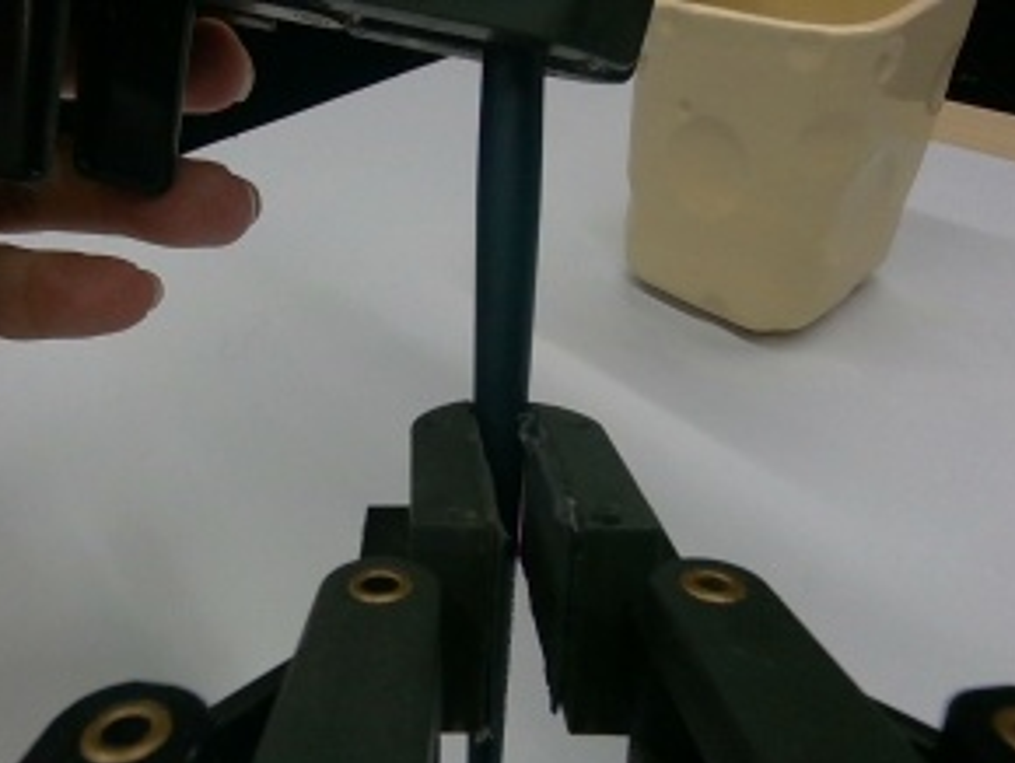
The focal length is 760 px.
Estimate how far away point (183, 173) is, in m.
0.148
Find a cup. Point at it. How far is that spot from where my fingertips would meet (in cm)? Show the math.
Where the fingertips would meet: at (492, 463), depth ≈ 11.2 cm
Cup: at (785, 85), depth ≈ 21.5 cm
Forward = object depth - fingertip depth = 21.5 - 11.2 = 10.3 cm
Right of the fingertips ≈ 9.2 cm
Down from the fingertips ≈ -10.2 cm
Straight-line distance = √(forward² + right² + down²) = √(10.3² + 9.2² + (-10.2)²) = 17.2 cm
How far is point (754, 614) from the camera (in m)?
0.063
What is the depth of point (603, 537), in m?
0.068
